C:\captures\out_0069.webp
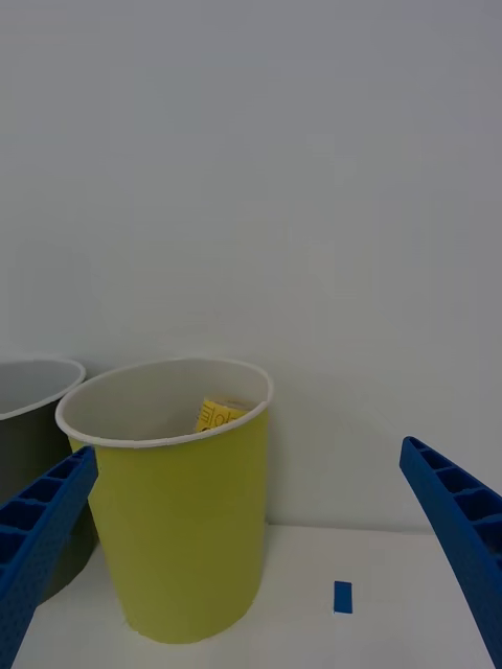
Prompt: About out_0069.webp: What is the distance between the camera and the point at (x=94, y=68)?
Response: 409mm

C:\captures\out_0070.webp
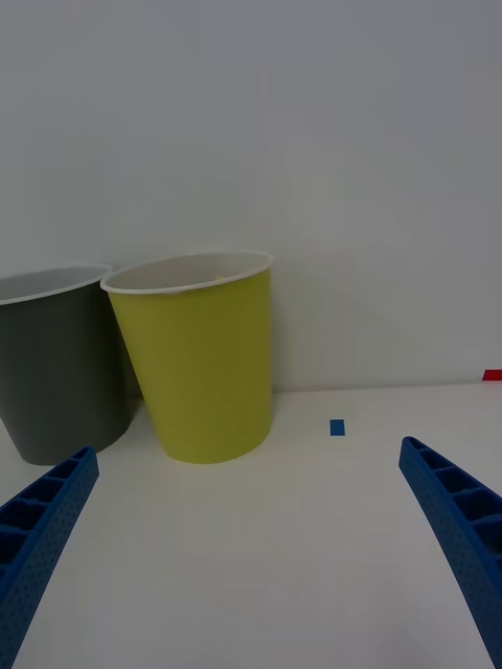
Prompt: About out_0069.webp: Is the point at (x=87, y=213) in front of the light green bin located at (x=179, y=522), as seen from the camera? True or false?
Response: false

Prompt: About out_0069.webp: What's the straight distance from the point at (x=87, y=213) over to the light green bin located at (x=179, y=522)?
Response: 335mm

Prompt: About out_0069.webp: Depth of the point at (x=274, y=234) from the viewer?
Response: 427mm

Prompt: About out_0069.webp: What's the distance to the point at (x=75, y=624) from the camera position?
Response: 411mm

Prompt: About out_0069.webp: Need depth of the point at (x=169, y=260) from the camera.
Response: 454mm

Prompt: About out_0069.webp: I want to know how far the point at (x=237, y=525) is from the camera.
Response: 368mm

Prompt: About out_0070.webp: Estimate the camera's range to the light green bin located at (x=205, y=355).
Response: 438mm

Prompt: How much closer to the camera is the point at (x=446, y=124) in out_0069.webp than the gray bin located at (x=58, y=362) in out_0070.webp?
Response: 101mm

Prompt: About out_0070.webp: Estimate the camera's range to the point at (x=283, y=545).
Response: 381mm

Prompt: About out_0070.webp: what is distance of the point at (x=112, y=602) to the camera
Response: 345mm

